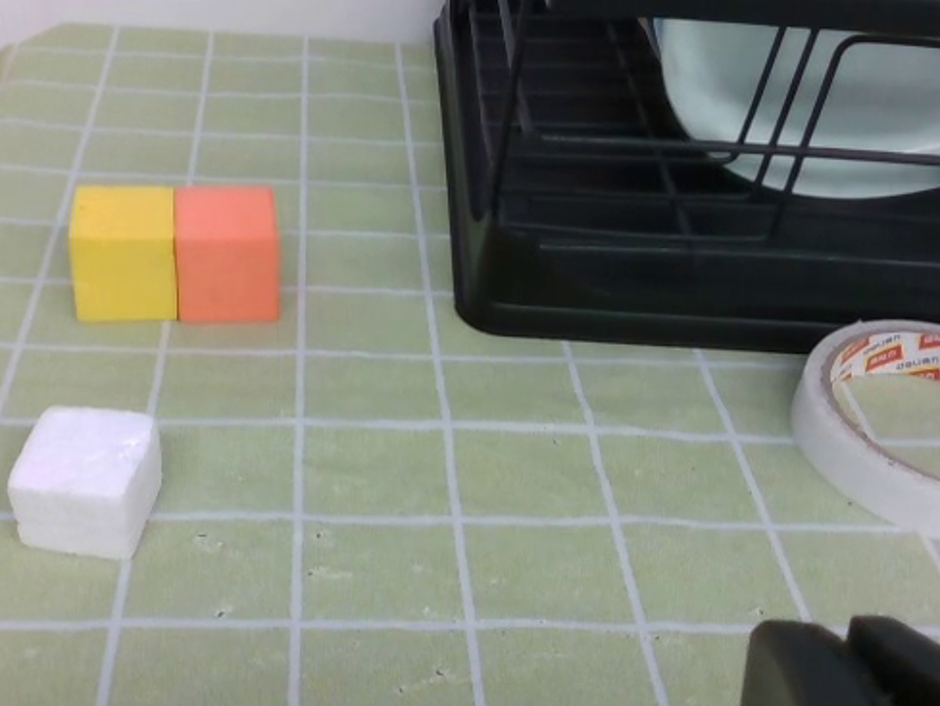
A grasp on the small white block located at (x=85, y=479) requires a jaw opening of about 4 cm.
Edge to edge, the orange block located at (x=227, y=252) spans 4 cm.
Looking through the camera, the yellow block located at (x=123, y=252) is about 42 cm away.
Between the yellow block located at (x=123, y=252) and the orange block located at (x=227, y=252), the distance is 4 cm.
